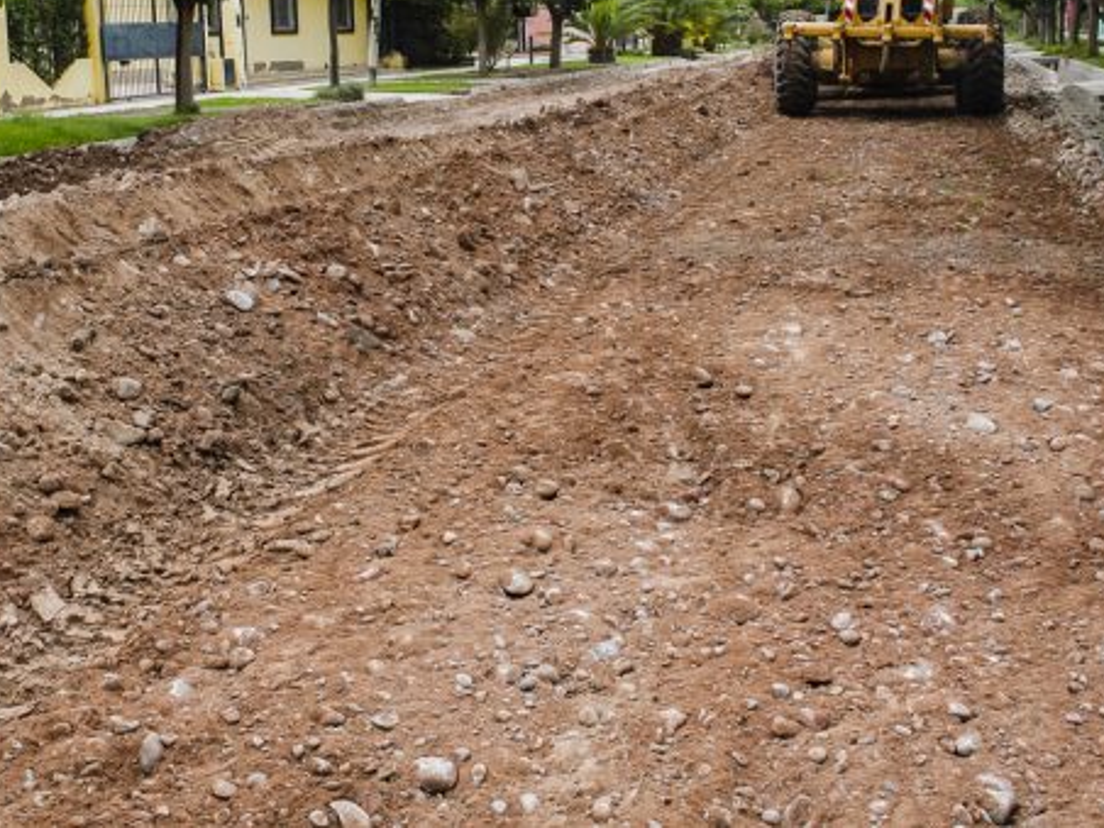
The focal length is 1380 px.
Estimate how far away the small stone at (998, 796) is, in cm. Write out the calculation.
Opposite edges: (997, 774), (997, 824)
Real size ~ 10.2 cm
Size in the image = 824 - 774 = 50 px
Depth = focal length * real size / size in the image = 1380 * 10.2 / 50 = 281.5 cm
